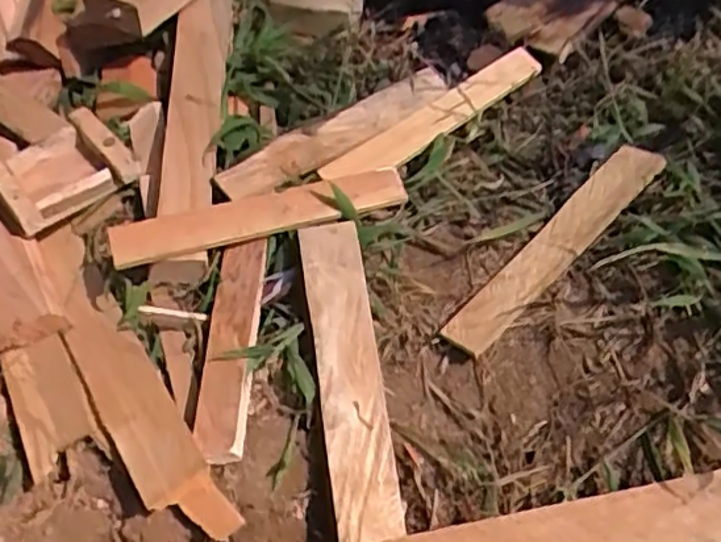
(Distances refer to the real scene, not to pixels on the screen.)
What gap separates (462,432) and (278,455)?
0.505 ft

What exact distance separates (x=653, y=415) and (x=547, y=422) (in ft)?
0.259

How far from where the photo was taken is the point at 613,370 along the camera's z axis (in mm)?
608

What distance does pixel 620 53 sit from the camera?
817mm

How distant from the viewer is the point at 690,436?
22.44 inches

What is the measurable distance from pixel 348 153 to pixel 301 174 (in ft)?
0.171

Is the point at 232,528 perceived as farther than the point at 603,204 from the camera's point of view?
No

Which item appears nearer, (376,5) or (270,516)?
(270,516)

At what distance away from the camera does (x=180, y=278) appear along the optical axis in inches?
28.75

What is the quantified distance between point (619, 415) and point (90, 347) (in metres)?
0.476

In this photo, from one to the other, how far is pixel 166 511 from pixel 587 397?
0.355 m

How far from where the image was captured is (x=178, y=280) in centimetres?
73.3

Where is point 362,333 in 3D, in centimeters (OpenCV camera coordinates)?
(0.2, 5.4, 65.9)

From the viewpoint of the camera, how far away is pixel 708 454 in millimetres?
566

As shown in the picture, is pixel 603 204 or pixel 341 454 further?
pixel 603 204

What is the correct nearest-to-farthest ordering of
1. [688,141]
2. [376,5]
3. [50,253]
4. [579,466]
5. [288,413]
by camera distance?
[579,466]
[288,413]
[688,141]
[50,253]
[376,5]

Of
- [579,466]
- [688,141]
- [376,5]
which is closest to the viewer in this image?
[579,466]

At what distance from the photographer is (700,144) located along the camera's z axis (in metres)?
0.730

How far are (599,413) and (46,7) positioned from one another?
3.069ft

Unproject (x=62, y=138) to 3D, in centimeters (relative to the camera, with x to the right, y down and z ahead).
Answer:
(-33.2, -14.7, 84.5)

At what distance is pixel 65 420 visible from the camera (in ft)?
2.235

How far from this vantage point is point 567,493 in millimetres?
566

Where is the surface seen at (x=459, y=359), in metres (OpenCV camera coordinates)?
(0.084, 0.075, 0.640)
